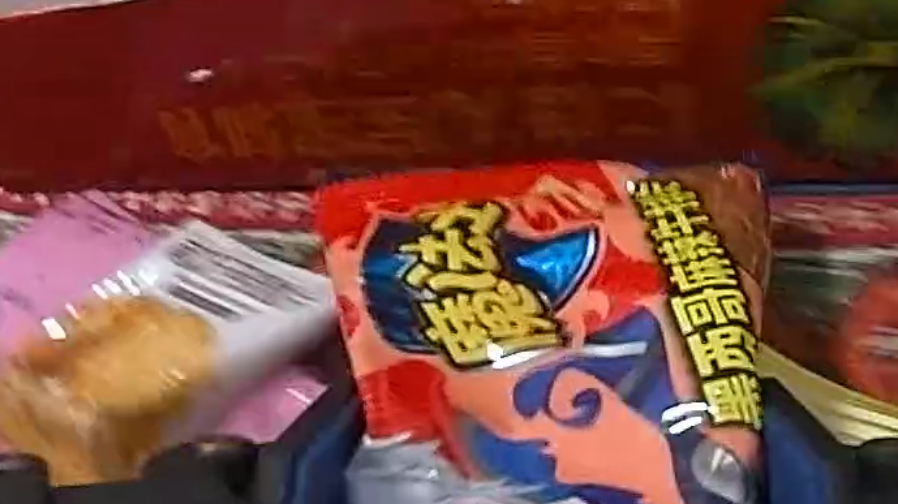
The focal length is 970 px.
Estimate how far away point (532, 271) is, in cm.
14.3
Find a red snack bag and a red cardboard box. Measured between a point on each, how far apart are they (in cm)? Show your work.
Red snack bag: at (551, 328), depth ~ 13.6 cm
Red cardboard box: at (869, 59), depth ~ 22.0 cm
Offset in the image plane ~ 8.8 cm
Depth offset = 22.0 - 13.6 = 8.4 cm
Straight-line distance = sqrt(offset in the image plane**2 + depth offset**2) = sqrt(8.8**2 + 8.4**2) = 12.2 cm
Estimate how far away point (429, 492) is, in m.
0.12
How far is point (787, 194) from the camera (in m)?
0.24
